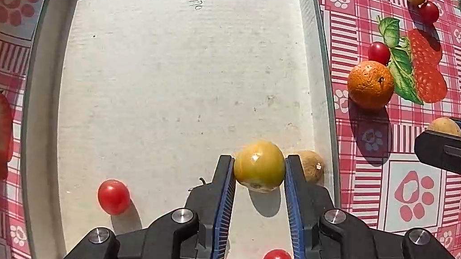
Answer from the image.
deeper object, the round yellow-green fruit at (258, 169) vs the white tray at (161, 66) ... The white tray
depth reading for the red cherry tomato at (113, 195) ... 14.7cm
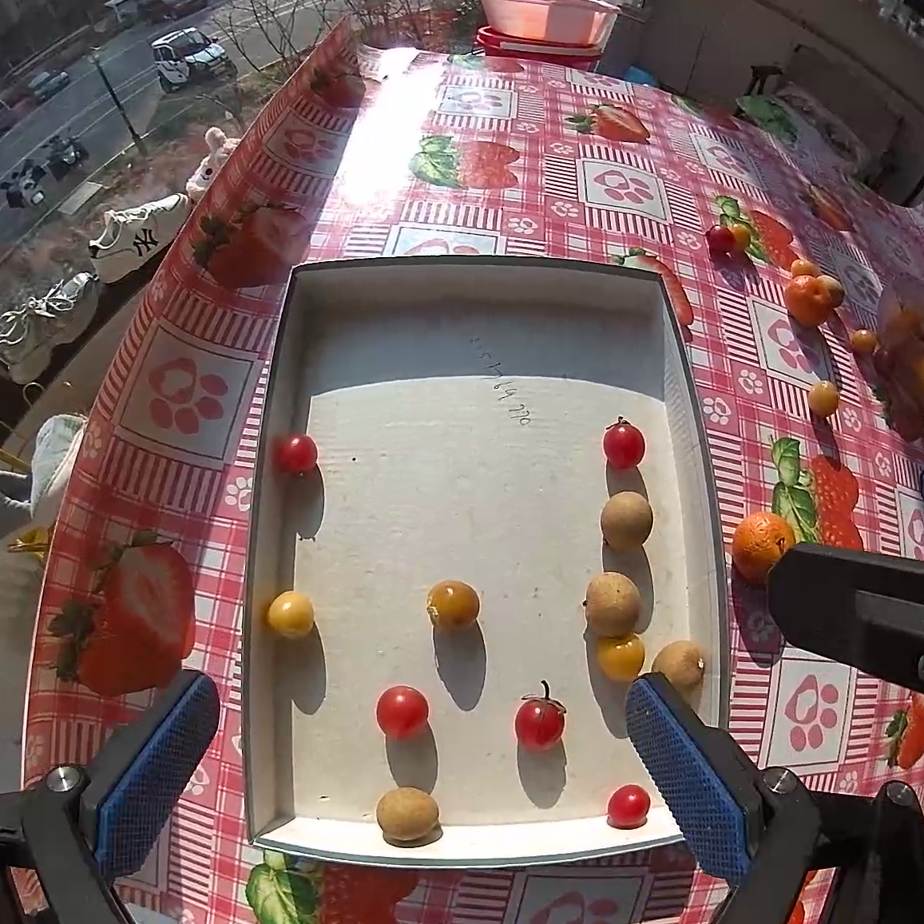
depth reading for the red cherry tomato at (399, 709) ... 19.5cm
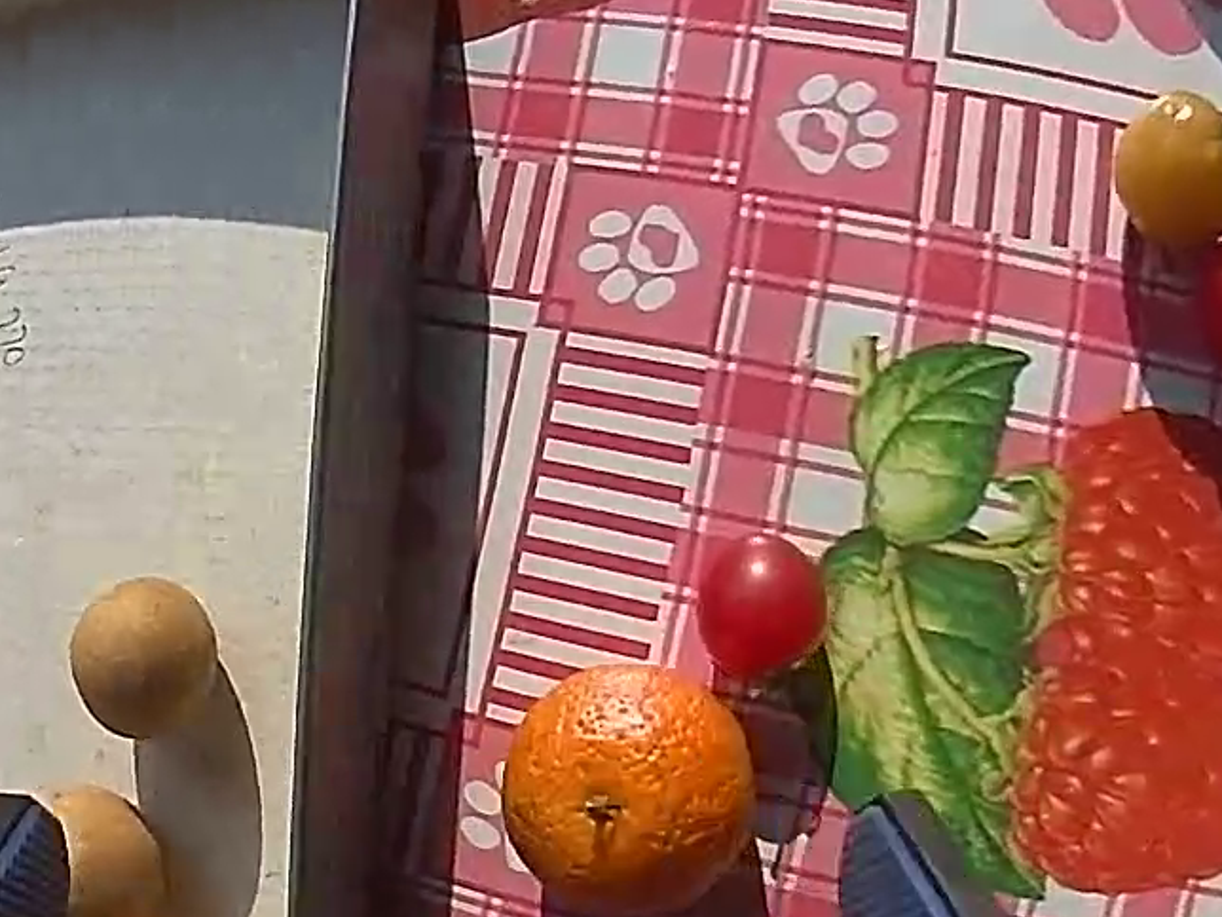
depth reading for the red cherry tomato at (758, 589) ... 16.2cm
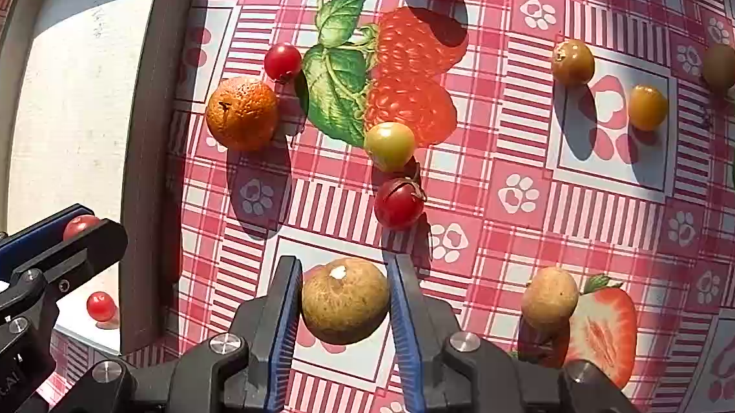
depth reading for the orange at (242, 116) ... 17.6cm
